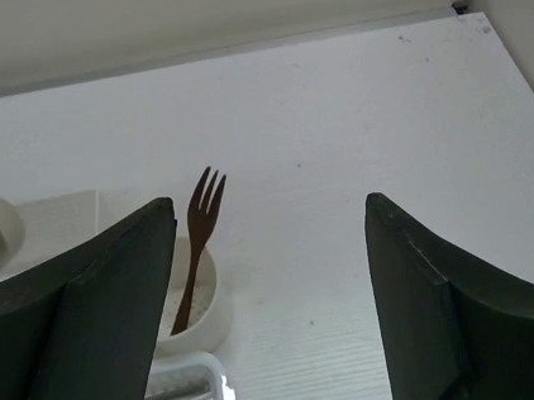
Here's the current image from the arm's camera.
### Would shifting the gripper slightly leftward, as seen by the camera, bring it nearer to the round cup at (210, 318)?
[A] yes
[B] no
[A] yes

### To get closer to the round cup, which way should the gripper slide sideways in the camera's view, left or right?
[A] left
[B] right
[A] left

